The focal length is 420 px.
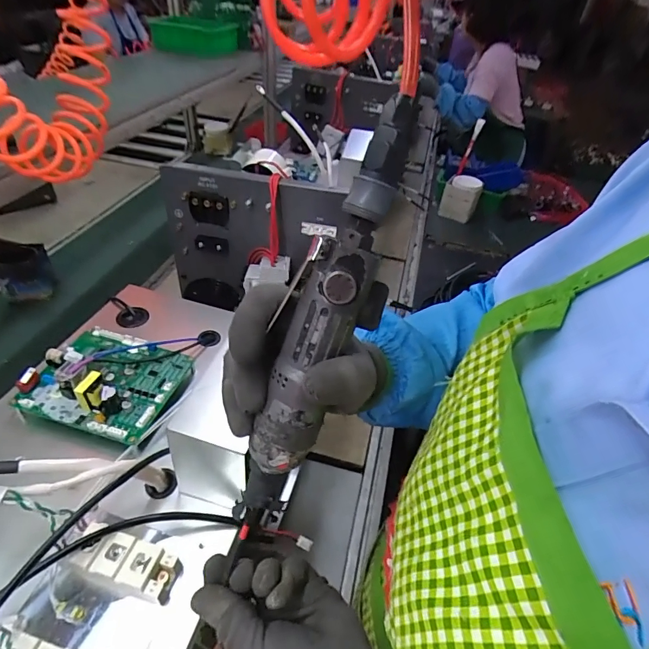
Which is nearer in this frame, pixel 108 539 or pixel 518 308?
pixel 518 308

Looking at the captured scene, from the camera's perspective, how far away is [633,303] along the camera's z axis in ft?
0.69

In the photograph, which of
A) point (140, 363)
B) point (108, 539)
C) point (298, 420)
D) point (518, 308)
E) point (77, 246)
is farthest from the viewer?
point (77, 246)

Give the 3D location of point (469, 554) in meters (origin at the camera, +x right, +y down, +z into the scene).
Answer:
(0.070, 0.112, 0.206)

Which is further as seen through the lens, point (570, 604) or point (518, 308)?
point (518, 308)

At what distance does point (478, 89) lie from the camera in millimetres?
1690

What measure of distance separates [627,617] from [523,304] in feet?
0.58

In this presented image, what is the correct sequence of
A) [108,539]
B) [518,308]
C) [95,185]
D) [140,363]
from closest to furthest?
[518,308], [108,539], [140,363], [95,185]

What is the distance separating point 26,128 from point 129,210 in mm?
676

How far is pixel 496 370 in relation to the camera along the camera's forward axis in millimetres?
254

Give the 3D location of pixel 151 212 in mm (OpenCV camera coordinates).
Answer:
(-500, -322, 1223)

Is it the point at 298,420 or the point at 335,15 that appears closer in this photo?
the point at 298,420

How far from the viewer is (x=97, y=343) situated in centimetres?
51.8

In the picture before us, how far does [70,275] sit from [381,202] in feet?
3.78

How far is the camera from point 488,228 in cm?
146.2

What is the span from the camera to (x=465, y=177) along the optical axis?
1.39 metres

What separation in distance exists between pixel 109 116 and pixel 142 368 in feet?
1.58

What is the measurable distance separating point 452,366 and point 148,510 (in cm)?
31.9

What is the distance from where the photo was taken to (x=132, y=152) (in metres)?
1.75

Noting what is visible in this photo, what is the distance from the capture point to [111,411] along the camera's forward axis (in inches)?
17.47

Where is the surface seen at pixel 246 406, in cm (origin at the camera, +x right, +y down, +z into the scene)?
(-4.5, 4.8, 24.7)

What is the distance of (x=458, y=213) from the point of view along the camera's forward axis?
55.21 inches

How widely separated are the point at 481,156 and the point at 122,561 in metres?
1.93
